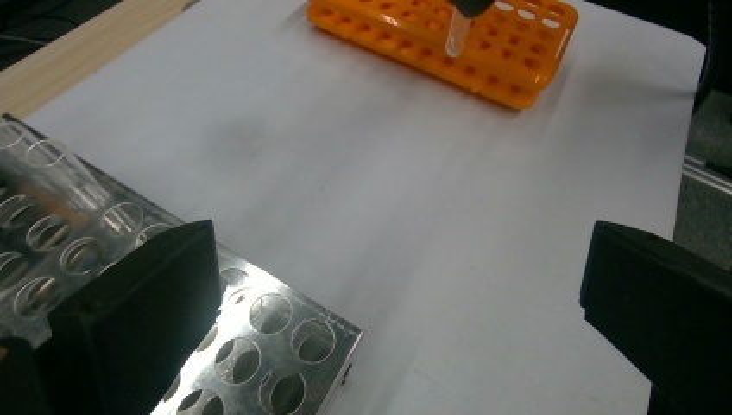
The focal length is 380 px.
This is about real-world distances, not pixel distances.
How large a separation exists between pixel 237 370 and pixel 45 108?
1.010 feet

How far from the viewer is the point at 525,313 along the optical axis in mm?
256

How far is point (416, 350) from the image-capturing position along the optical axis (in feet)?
0.78

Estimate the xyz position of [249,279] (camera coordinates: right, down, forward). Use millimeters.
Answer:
(-56, 34, 180)

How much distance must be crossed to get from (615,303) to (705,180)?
1470mm

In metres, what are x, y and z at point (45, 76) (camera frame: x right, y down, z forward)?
(-0.311, -0.127, 0.360)

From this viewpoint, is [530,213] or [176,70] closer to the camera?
[530,213]

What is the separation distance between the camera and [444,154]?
0.32 m

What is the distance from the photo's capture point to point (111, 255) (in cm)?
18.0

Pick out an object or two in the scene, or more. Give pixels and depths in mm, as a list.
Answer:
- orange rack (518, 70): 307 mm

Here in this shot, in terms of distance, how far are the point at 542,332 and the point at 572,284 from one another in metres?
0.04

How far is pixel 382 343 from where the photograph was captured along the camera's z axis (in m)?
0.24

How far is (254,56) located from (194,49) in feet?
0.20

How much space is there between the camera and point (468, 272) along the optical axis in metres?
0.27

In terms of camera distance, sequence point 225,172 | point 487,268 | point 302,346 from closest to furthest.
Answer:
point 302,346, point 487,268, point 225,172

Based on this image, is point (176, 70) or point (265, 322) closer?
point (265, 322)

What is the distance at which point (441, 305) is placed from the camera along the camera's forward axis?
0.833 feet

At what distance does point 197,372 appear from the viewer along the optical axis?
157 mm
